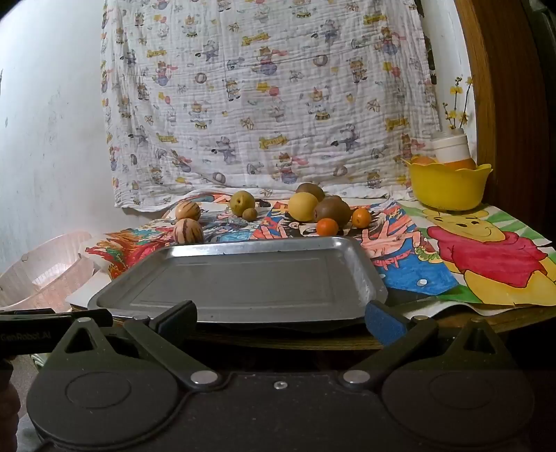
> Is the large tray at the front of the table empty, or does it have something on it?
It is empty.
> In this image, is the bare metal tray at pixel <243, 278> over 20 cm away from the camera? Format: JSON
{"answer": true}
> Determine the distance from the bare metal tray at pixel <243, 278> to the fruits at pixel <302, 207>. I need it in centimeters. Format: JSON
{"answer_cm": 21.2}
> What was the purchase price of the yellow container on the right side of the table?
The price of the yellow container cannot be determined from the photo.
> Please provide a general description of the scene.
A table covered with colourful cartoon-printed material stands before a pale wall on which a patterned cloth hangs. Several round, fruit-like objects are spread across the table behind a grey tray, with a yellow container to the right. Black gripper parts are visible along the bottom of the view.
> Estimate the distance that separates the printed cloth at pixel <264, 101> and the yellow bowl at pixel <448, 189>. I need it in centimeters. Format: JSON
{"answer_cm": 46.7}
